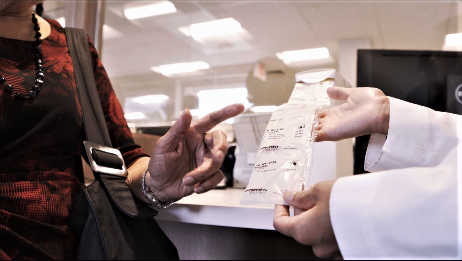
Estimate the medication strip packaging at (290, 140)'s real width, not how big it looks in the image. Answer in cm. 7 centimetres
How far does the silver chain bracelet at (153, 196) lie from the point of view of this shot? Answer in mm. 892 millimetres
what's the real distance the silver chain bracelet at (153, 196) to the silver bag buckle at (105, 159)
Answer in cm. 10 centimetres
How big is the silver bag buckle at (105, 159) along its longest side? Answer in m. 0.09 metres
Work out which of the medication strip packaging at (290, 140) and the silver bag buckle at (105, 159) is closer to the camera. the medication strip packaging
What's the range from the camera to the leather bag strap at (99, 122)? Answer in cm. 94 centimetres
